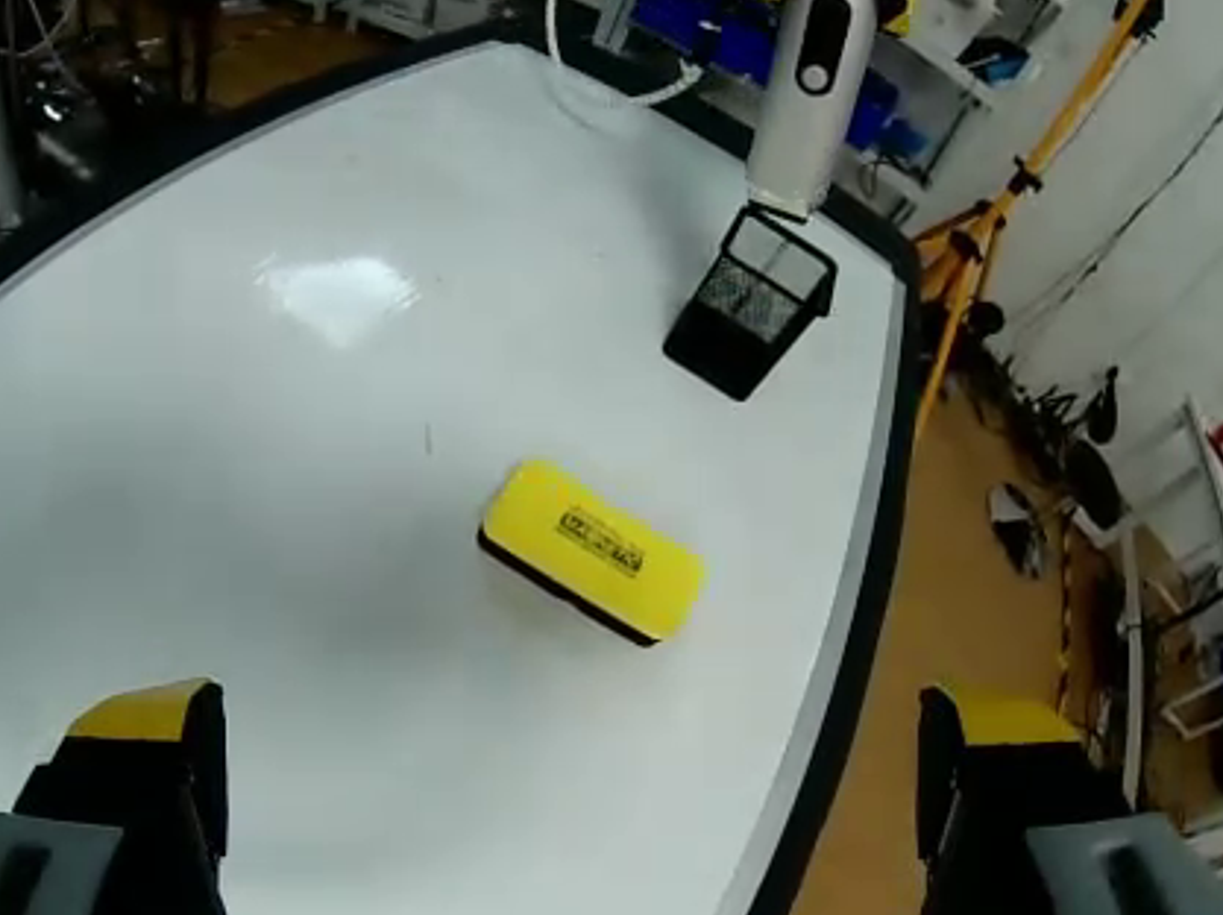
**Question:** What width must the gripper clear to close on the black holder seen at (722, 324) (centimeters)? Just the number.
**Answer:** 7.1

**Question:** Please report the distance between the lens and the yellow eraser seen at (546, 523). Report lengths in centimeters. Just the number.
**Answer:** 29.6

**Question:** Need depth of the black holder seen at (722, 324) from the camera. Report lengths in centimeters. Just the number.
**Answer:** 39.6

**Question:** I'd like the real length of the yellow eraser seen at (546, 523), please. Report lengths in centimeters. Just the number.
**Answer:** 10.9

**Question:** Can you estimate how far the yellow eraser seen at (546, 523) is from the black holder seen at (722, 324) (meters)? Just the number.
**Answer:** 0.189

